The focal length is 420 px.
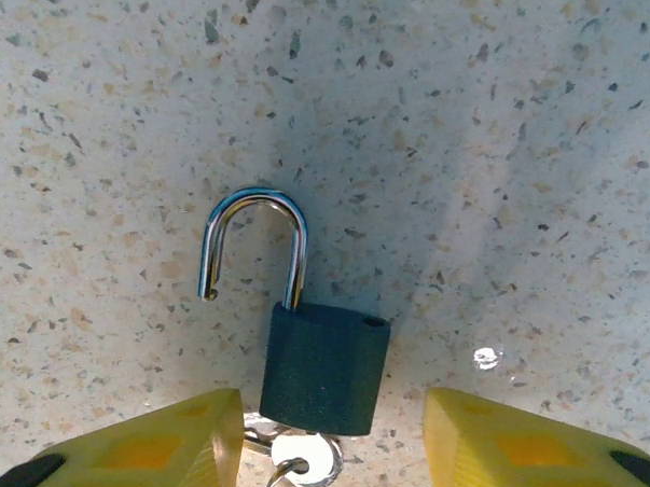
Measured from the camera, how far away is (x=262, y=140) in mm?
86

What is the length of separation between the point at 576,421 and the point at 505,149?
68mm

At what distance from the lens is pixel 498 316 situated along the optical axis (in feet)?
0.308

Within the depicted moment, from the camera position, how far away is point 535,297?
93 mm

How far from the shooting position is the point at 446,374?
0.097m

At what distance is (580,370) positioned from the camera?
3.81 inches

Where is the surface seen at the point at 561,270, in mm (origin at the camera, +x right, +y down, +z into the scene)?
(52, 6, 92)

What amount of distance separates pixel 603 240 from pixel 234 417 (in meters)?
0.087

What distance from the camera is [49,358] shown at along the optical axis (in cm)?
9.5

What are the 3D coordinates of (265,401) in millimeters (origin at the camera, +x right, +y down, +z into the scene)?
(-13, 34, 89)

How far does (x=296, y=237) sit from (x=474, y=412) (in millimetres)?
48

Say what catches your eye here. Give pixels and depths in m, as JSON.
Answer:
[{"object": "padlock", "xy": [326, 362], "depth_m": 0.085}, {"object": "key", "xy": [304, 464], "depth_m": 0.097}]

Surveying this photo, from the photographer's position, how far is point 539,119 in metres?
0.086

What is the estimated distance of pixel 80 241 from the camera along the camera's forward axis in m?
0.090
